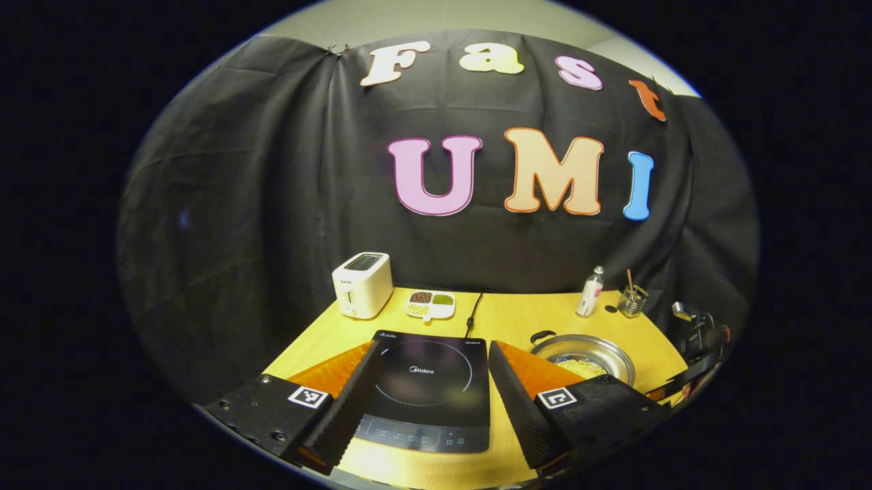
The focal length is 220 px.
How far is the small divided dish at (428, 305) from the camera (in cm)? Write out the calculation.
True size: about 15.5 cm
Edge pixels: (406, 304), (454, 308)
Size in pixels = sqrt((454 - 406)^2 + (308 - 304)^2) = 48 px
Distance = focal length * true size / size in pixels = 220 * 15.5 / 48 = 71.0 cm
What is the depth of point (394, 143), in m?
0.664
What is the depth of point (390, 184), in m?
0.717
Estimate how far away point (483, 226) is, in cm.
70.5
